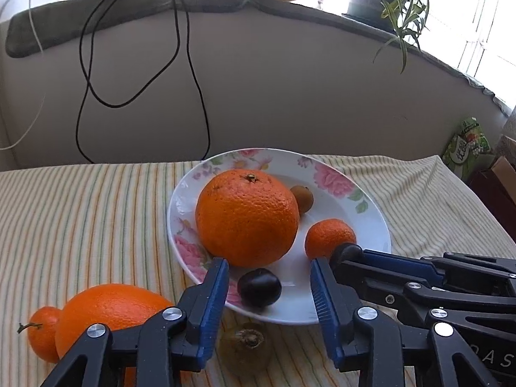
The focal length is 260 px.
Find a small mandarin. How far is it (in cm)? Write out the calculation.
Position in the image: (328, 238)
Edge pixels: (305, 251), (348, 225)
Size in pixels = √((348 - 305)² + (251 - 225)²) = 50 px
Physical size ≈ 3.8 cm
Distance from the camera = focal length × physical size / size in pixels = 260 × 3.8 / 50 = 19.8 cm
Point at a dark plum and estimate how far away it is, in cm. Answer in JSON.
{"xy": [259, 289], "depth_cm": 13.6}
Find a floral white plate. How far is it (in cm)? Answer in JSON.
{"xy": [375, 225], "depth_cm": 21.4}
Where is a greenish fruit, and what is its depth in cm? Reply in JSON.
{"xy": [245, 348], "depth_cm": 12.3}
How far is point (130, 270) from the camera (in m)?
0.167
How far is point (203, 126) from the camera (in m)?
0.456
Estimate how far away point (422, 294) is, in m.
0.094
